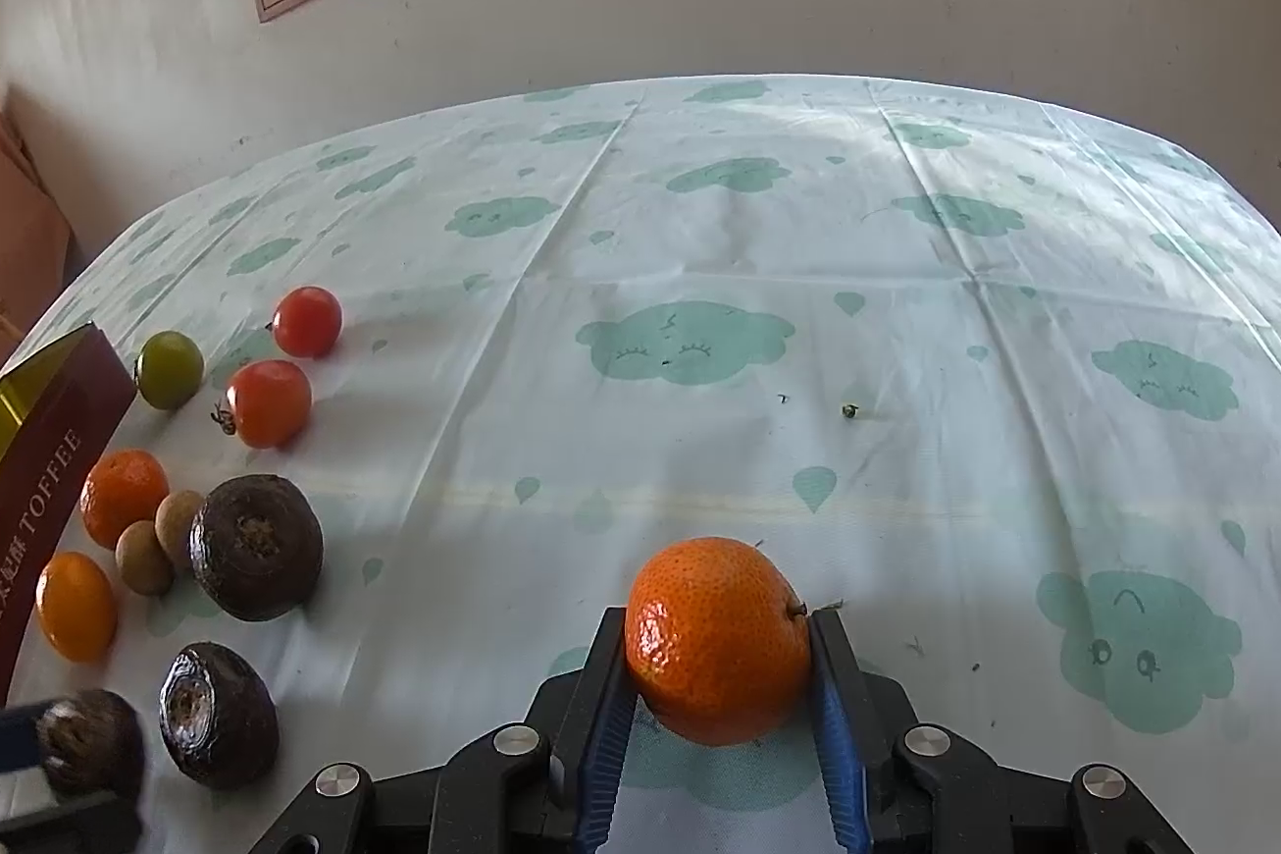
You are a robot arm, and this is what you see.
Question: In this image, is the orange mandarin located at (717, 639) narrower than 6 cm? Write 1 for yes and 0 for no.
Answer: 1

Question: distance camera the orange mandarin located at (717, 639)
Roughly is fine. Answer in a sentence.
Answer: The orange mandarin located at (717, 639) sits 10 cm from the camera.

